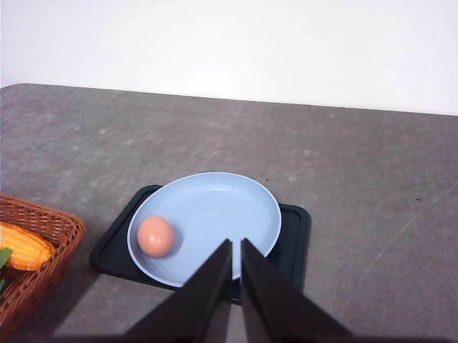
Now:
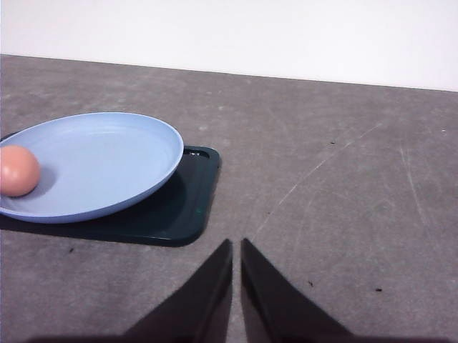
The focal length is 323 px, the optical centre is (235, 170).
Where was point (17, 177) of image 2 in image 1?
[159, 244]
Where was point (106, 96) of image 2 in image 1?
[206, 140]
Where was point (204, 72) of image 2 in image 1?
[288, 104]
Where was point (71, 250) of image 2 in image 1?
hidden
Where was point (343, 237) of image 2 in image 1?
[425, 315]
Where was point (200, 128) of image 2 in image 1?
[289, 178]
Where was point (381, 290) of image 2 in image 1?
out of view
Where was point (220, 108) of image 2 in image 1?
[305, 152]
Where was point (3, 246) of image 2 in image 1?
[154, 301]
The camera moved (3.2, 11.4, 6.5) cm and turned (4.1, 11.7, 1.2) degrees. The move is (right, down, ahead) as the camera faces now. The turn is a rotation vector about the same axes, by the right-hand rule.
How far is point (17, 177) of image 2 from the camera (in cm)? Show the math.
Match in image 1: (159, 244)
Lens distortion: small
Corrected for the turn = (159, 244) rotated by (-4.1, -11.7, -1.2) degrees = (84, 278)
Parallax in y = 278 - 177 = 101 px
Pixels from centre = 278 - 170 = 108 px
Depth = (focal length * move down - pixels from centre * move ahead) / parallax = (323 * 11.4 - 108 * 6.5) / 101 = (3682.2 - 702) / 101 = 2980.2 / 101 = 29.5 cm
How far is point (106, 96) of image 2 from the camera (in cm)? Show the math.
Match in image 1: (206, 140)
Lens distortion: small
Corrected for the turn = (206, 140) rotated by (-4.1, -11.7, -1.2) degrees = (137, 164)
Parallax in y = 164 - 96 = 68 px
Pixels from centre = 164 - 170 = -6 px
Depth = (focal length * move down - pixels from centre * move ahead) / parallax = (323 * 11.4 - (-6) * 6.5) / 68 = (3682.2 - (-39)) / 68 = 3721.2 / 68 = 54.7 cm
